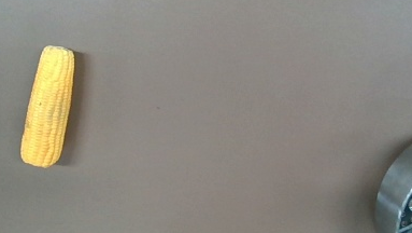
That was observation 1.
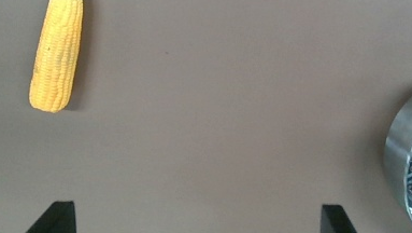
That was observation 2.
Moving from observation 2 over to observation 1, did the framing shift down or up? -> up
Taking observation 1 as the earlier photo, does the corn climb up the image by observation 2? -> yes
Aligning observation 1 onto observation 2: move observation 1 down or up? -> up
